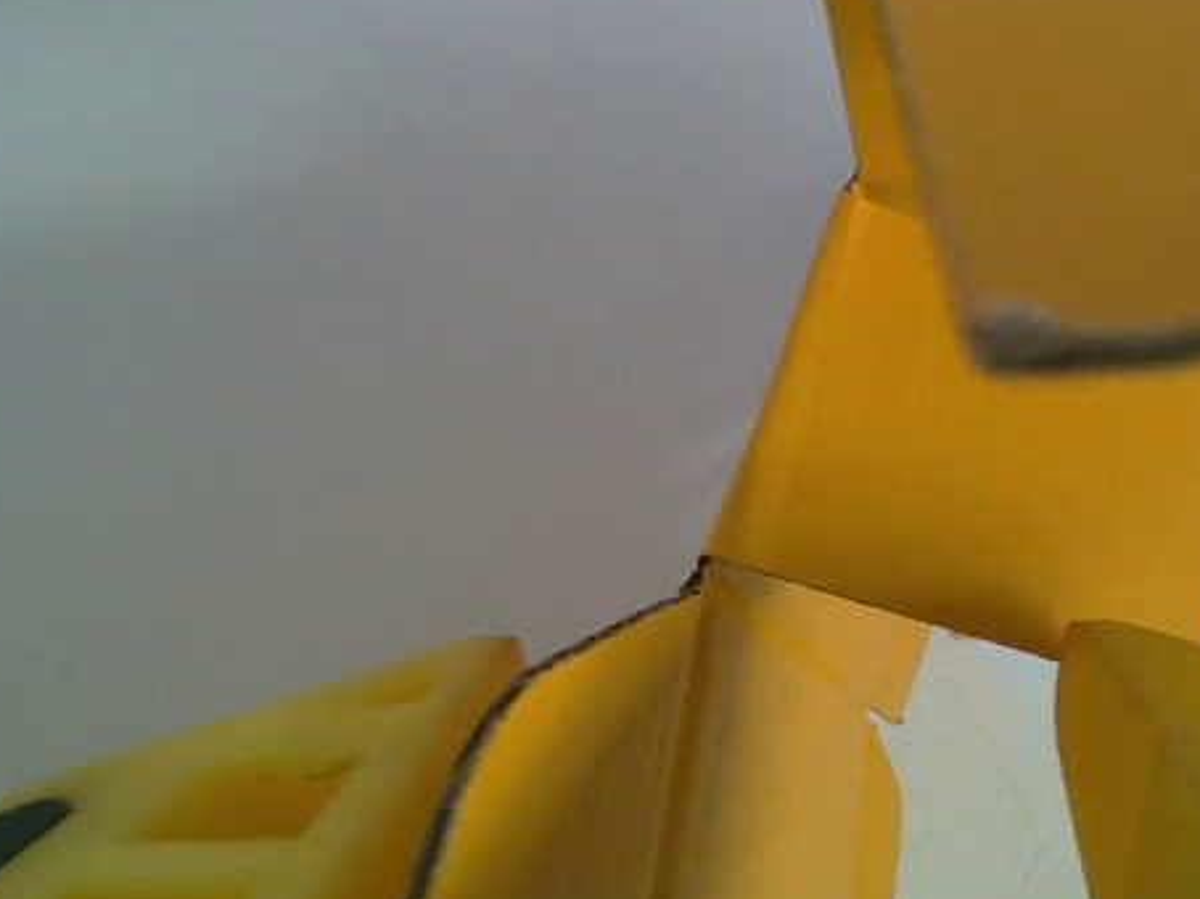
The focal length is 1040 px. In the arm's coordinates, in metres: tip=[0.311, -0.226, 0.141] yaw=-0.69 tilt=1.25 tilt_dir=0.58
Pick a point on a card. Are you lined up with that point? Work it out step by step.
Card: pixel (1029, 434)
Where the gripper would land if lowered straight down: (269, 877)
Gap right in the picture ~ 0.016 m
Gap up in the picture ~ 0.023 m
Picture right, in the arm's axes = (cos(yaw), sin(yaw)) = (cos(-0.69), sin(-0.69)) = (0.771, -0.637)
Picture up, in the arm's axes = (-sin(yaw), cos(yaw)) = (0.637, 0.771)
Move = gap right * picture right + gap up * picture up = 0.016 * (0.771, -0.637) + 0.023 * (0.637, 0.771) = (0.027, 0.008) m
Goal = tip + move = (0.311, -0.226) + (0.027, 0.008) = (0.338, -0.218) m
Distance to move = sqrt(0.027**2 + 0.008**2) = 0.028 m
Lined up (within 0.02 m)? 0.028 >= 0.02, so no
